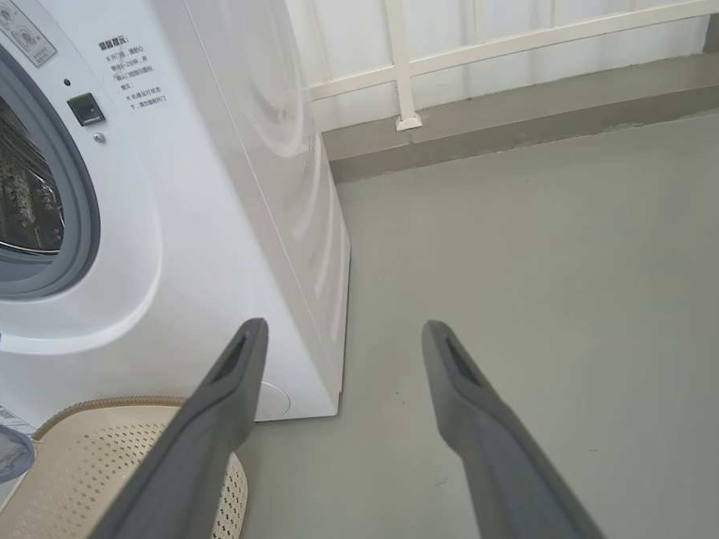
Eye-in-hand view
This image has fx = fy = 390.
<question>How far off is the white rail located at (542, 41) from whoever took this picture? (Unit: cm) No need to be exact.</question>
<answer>Approx. 102 centimetres</answer>
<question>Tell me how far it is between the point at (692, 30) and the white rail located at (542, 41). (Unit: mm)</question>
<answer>Approx. 427 millimetres</answer>
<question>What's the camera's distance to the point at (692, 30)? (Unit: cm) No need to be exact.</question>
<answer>Approx. 107 centimetres</answer>
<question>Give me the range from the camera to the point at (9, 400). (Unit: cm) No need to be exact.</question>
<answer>Approx. 55 centimetres</answer>
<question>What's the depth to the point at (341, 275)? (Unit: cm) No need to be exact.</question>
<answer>Approx. 71 centimetres</answer>
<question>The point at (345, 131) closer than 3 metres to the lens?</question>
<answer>Yes</answer>
